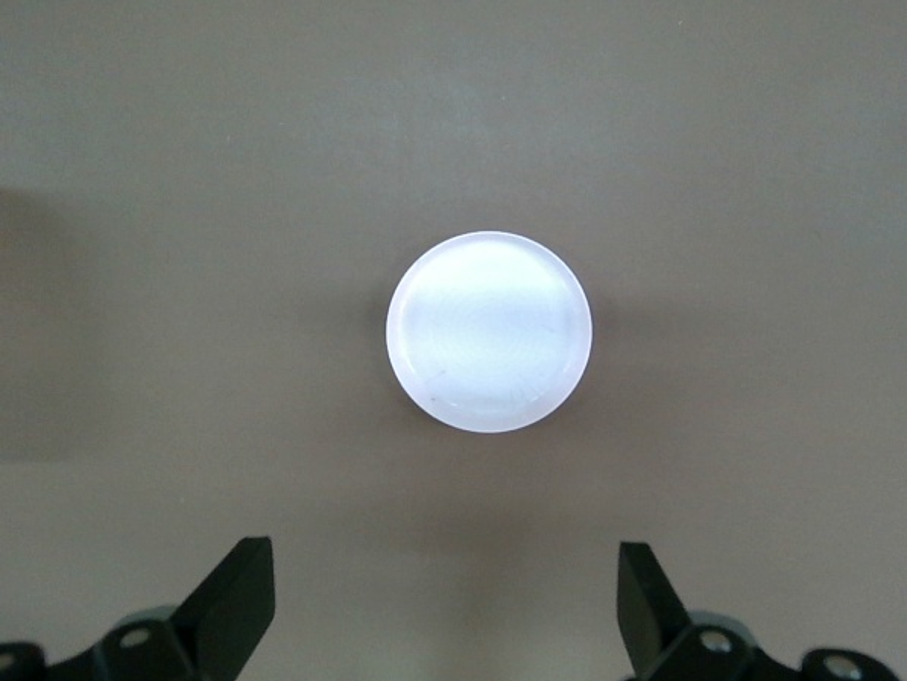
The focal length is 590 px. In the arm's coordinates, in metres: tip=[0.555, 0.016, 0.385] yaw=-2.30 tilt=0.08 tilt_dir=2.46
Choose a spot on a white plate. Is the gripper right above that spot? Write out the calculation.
White plate: at (488, 332)
Going straight down, the gripper lands at: (472, 327)
Gap right in the image ≈ 0.015 m
Gap up in the image ≈ -0.004 m
Image right, in the arm's axes = (cos(yaw), sin(yaw)) = (cos(-2.30), sin(-2.30)) = (-0.666, -0.746)
Image up, in the arm's axes = (-sin(yaw), cos(yaw)) = (0.746, -0.666)
Move = gap right × image right + gap up × image up = 0.015 × (-0.666, -0.746) + (-0.004) × (0.746, -0.666) = (-0.013, -0.009) m
New position = tip + move = (0.555, 0.016) + (-0.013, -0.009) = (0.542, 0.007) m
Length of the move = √((-0.013)² + (-0.009)²) = 0.016 m
Lined up (within 0.02 m)? 0.016 < 0.02, so yes
